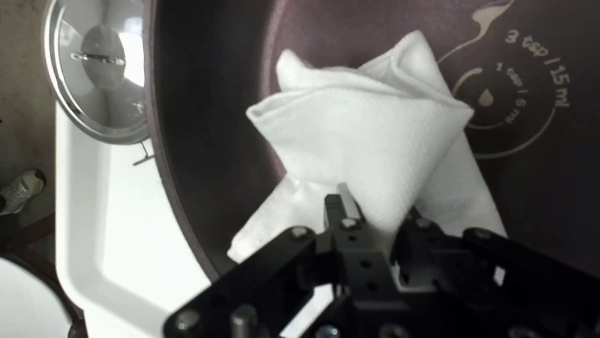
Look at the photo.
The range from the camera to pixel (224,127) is 20 centimeters.
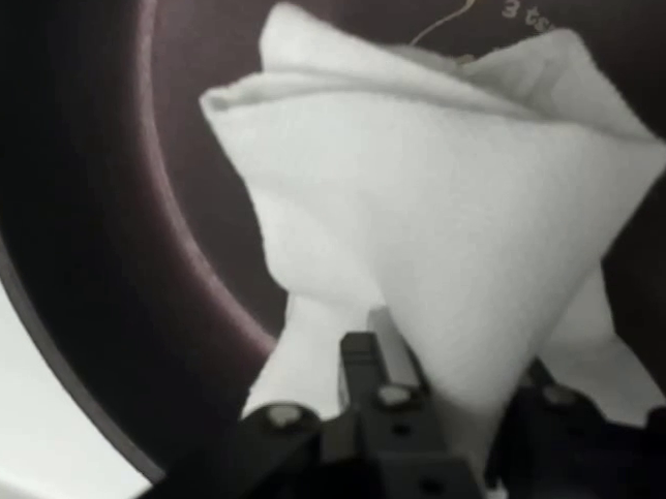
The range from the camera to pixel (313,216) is 16 centimeters.
